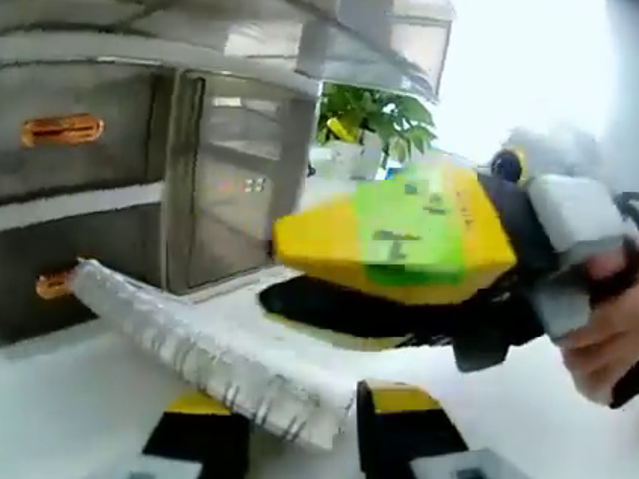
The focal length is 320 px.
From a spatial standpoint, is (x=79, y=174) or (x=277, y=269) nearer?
(x=79, y=174)

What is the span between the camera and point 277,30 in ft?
0.533

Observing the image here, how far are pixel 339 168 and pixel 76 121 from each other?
2.271ft

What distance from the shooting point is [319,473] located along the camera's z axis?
10.0cm

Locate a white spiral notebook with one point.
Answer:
(216,354)

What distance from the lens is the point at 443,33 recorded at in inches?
5.78

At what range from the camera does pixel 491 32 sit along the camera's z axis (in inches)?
65.42

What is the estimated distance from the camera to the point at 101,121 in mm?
107

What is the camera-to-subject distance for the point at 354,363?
0.169m

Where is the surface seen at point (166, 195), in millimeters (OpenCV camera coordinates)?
(-79, -23, 151)

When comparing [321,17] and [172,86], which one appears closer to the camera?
[172,86]

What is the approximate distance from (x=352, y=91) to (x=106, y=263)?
72.8 centimetres

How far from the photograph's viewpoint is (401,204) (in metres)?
0.068

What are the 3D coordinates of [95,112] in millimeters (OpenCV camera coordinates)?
(-94, -56, 104)

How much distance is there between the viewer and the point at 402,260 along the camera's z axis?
0.062 metres

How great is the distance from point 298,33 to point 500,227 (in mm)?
179

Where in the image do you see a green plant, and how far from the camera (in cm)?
(381, 118), 71.8 cm

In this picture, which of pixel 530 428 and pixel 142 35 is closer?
pixel 142 35

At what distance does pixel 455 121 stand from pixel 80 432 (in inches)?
95.68
